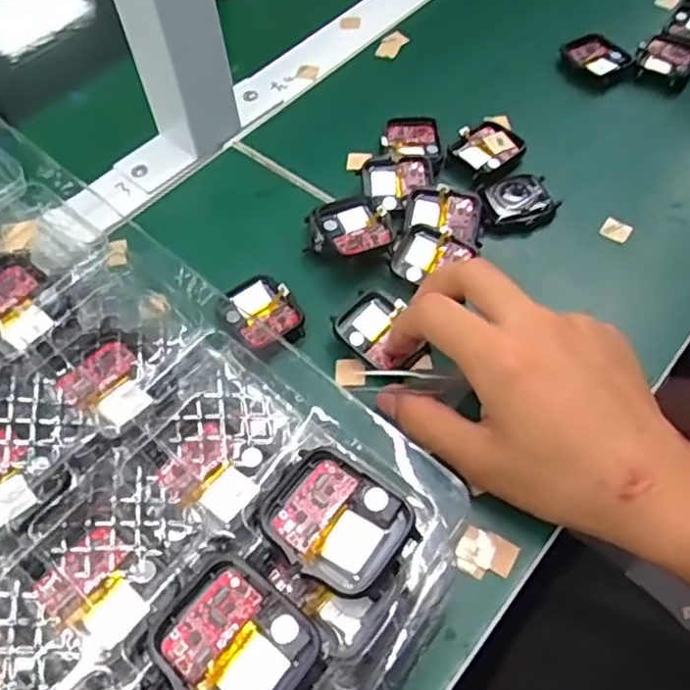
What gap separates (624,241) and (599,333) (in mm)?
118

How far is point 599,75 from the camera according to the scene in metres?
0.453

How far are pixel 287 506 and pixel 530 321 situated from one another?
0.441 ft

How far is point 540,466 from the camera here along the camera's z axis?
0.270 meters

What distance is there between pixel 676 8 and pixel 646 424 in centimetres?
37.4

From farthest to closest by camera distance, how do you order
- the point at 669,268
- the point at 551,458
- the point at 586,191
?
1. the point at 586,191
2. the point at 669,268
3. the point at 551,458

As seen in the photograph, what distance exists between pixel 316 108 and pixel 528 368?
0.280 m

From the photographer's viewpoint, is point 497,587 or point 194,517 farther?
point 497,587

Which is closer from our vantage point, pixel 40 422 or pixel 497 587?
pixel 40 422

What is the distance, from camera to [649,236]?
38.3 centimetres

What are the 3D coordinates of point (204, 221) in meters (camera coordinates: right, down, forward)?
(-0.087, -0.077, 0.413)

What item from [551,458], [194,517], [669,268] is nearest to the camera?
[194,517]

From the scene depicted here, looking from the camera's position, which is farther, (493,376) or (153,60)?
(153,60)

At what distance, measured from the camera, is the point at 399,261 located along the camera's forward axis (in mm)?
373

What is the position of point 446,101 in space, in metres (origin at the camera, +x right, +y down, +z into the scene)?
(0.073, -0.175, 0.476)

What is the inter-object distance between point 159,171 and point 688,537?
1.166ft

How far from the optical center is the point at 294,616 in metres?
0.199

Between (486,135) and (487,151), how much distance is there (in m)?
0.013

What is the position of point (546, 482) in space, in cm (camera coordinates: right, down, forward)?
(8.2, 5.6, 27.2)

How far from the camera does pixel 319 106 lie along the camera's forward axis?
468 mm

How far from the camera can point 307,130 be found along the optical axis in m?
0.456

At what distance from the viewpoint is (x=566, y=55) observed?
46.6cm

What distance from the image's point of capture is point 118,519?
22.3 centimetres
